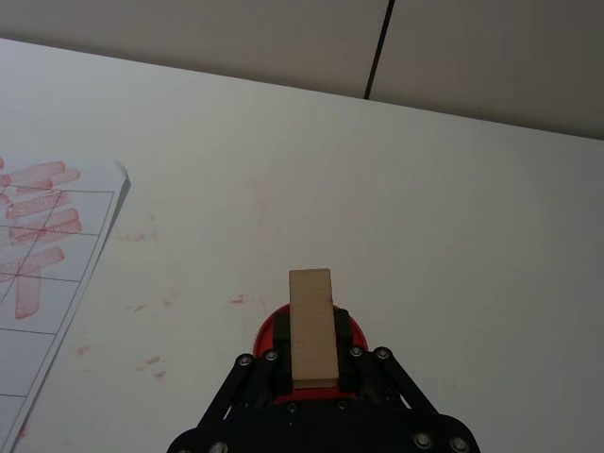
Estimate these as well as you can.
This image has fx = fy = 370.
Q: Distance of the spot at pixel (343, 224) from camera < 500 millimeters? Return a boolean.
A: true
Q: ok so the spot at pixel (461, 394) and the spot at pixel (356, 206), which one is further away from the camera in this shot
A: In terms of distance to the camera, between the spot at pixel (461, 394) and the spot at pixel (356, 206) the larger belongs to the spot at pixel (356, 206).
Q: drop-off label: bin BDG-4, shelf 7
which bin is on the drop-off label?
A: The label says bin BDG-4.
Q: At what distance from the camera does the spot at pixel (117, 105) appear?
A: Looking through the camera, the spot at pixel (117, 105) is about 300 millimeters away.
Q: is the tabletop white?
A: yes, it's white
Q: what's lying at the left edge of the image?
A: white paper with a printed grid
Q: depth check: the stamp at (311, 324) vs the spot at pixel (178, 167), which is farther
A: Of the stamp at (311, 324) and the spot at pixel (178, 167), the one with the larger depth is the spot at pixel (178, 167).
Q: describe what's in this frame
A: A black gripper holds a small wooden block over a white surface with red smudges, next to a gridded sheet of paper covered in red marks.
